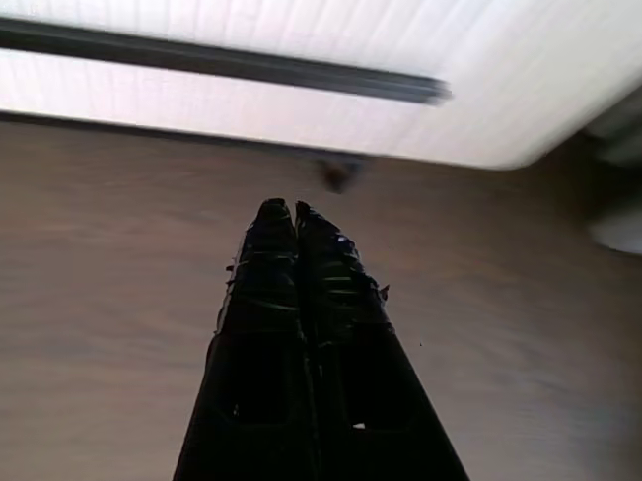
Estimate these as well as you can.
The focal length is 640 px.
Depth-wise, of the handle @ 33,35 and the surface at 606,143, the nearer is the handle @ 33,35.
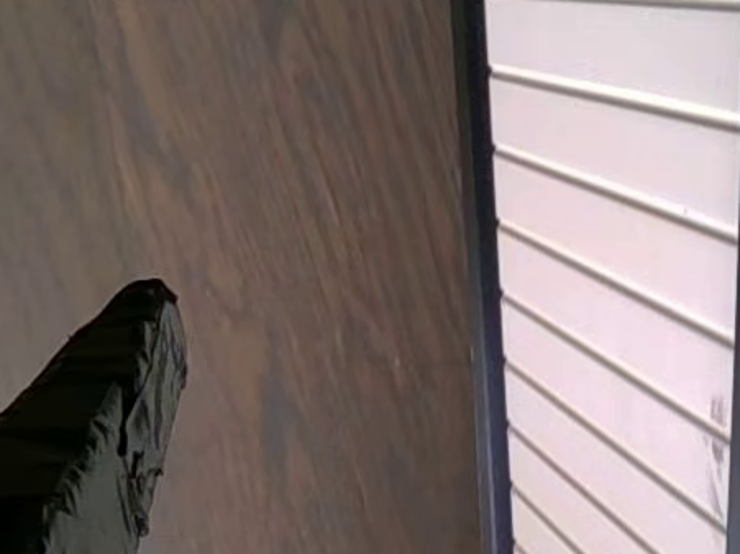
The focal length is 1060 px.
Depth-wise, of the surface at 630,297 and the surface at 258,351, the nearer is the surface at 630,297.
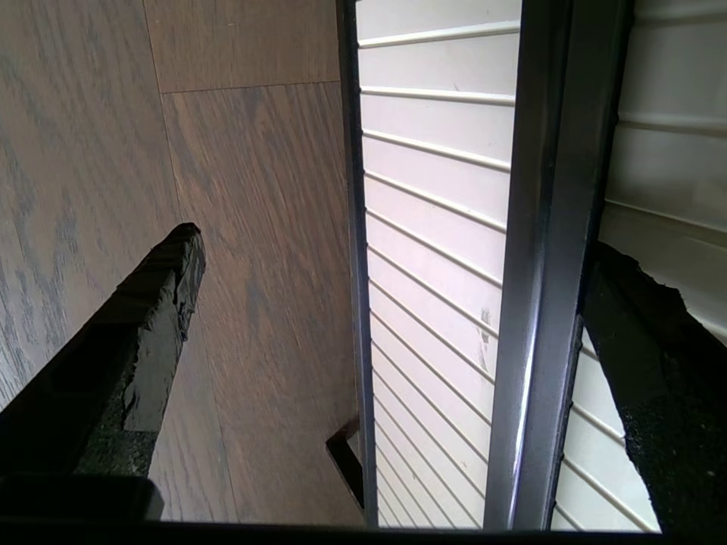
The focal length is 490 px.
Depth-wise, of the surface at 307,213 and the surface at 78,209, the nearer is the surface at 78,209.
